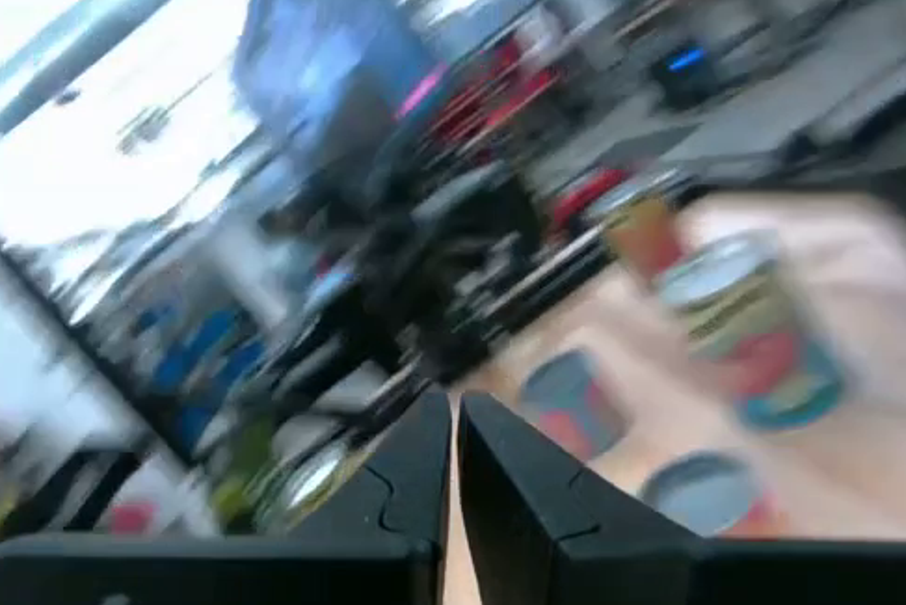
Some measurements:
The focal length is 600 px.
With respect to the gripper tips, the lateral displacement of the can located at (752,336) is 187 millimeters to the right.
The remaining forward travel before the fingers are even with the can located at (752,336) is 212 millimeters.
